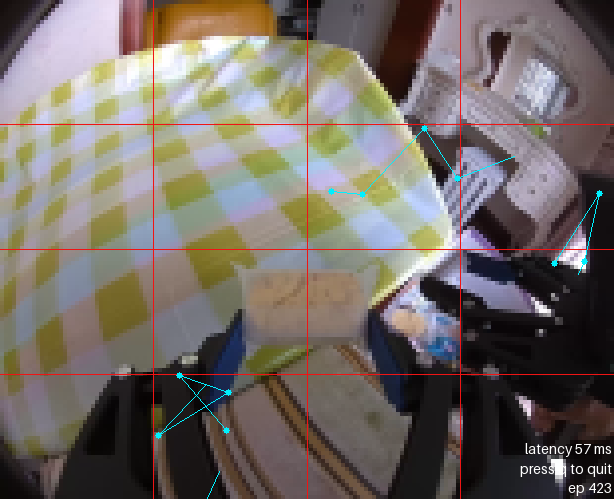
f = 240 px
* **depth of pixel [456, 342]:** 306 millimetres
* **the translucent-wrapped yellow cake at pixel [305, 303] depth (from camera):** 109 millimetres
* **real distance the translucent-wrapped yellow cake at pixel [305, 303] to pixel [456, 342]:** 330 millimetres
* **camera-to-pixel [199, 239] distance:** 219 millimetres
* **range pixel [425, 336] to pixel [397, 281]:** 146 millimetres
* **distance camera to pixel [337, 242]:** 247 millimetres
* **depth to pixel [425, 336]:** 311 millimetres
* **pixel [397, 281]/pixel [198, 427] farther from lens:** pixel [397, 281]
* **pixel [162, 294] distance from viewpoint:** 181 millimetres
